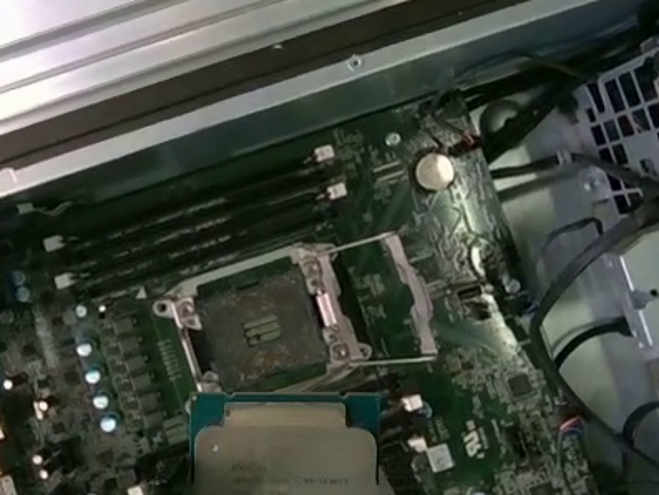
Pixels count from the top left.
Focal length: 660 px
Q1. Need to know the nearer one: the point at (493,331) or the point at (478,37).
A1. point at (478,37)

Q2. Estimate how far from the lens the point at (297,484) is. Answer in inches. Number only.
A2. 6.1

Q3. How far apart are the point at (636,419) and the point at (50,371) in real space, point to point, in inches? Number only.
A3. 12.1

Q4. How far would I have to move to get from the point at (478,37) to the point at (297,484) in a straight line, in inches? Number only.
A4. 5.7

